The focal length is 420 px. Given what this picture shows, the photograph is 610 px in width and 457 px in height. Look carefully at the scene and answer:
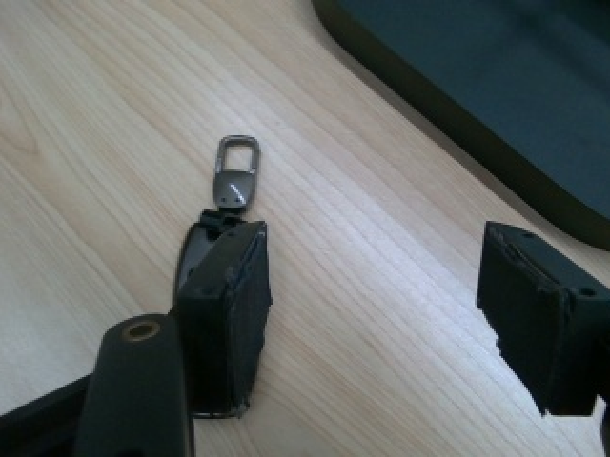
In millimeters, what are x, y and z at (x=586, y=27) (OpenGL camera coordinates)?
(170, 122, -236)

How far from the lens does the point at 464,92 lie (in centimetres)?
22.9

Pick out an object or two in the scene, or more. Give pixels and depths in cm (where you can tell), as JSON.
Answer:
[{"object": "fob", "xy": [197, 250]}, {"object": "clip", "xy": [235, 172], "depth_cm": 21.8}]

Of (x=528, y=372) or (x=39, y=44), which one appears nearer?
(x=528, y=372)

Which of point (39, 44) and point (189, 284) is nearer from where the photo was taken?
point (189, 284)

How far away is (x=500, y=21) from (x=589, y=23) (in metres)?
0.055

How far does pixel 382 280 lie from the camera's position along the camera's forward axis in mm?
205

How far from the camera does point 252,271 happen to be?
82 mm

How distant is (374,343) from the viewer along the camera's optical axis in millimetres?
197

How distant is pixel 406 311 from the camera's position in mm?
200

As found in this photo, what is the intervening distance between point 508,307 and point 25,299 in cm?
22.2

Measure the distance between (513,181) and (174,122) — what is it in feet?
0.612

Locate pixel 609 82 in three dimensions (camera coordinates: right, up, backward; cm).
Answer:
(17.6, 8.5, -22.5)

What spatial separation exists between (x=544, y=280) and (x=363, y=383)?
13.8 cm

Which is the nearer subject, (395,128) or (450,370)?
(450,370)

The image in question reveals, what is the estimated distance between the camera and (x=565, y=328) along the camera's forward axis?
6.4cm

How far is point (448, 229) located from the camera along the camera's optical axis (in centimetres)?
20.9

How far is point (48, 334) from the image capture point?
0.683ft
